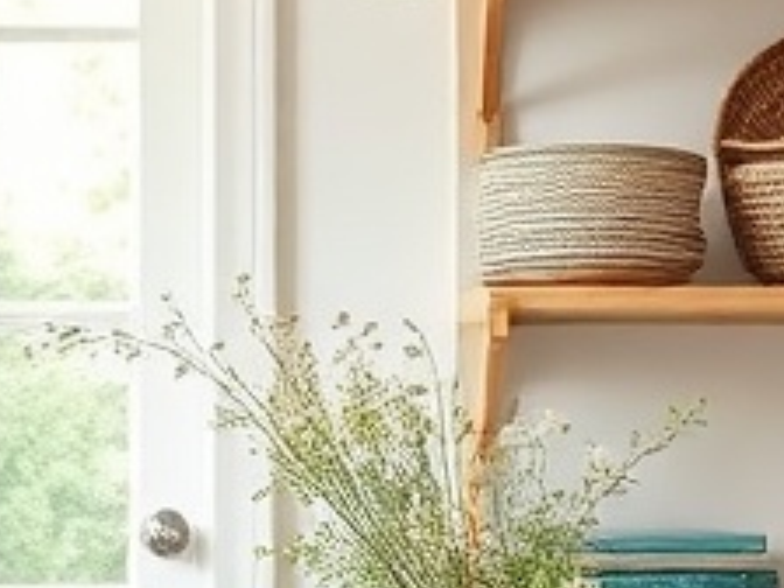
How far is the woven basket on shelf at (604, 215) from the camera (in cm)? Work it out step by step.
Edges: (474, 216), (705, 216)
True size ≈ 27.8 cm
Apparent size = 705 − 474 = 231 px
Focal length ≈ 3230 px
Depth = focal length × true size ÷ apparent size = 3230 × 27.8 ÷ 231 = 388.7 cm
